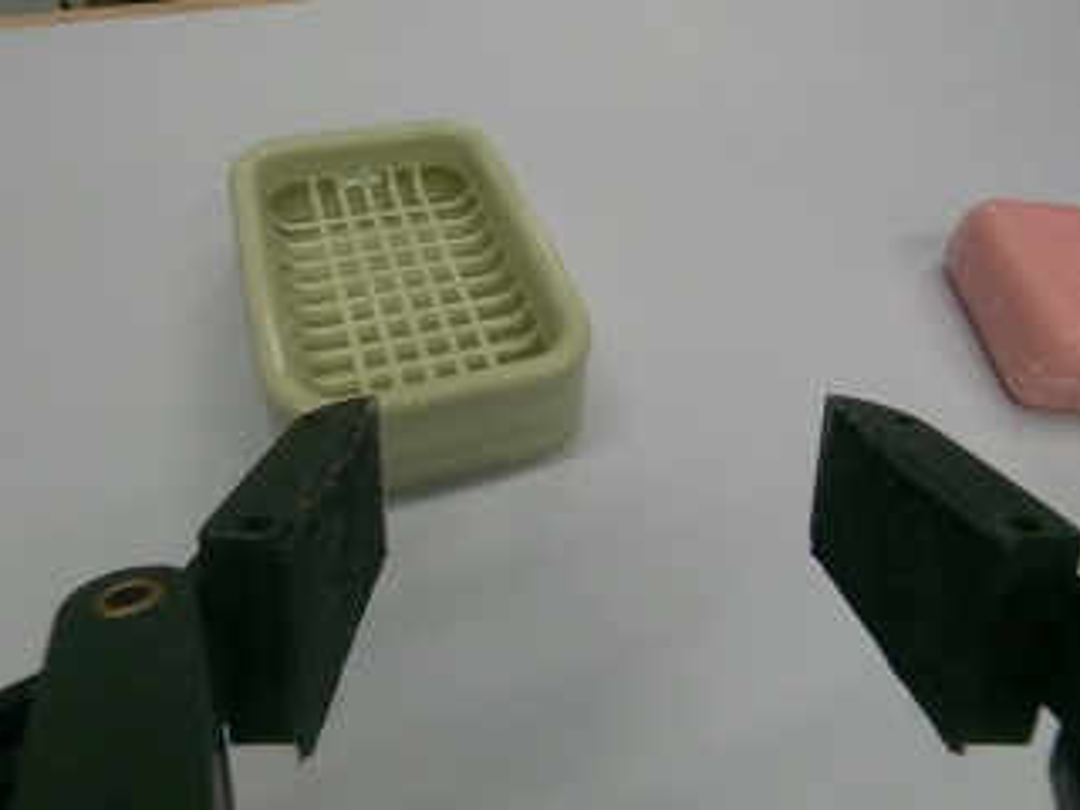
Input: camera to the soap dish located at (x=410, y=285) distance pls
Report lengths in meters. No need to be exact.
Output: approx. 0.23 m
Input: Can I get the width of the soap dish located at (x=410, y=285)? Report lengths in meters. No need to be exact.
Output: approx. 0.08 m
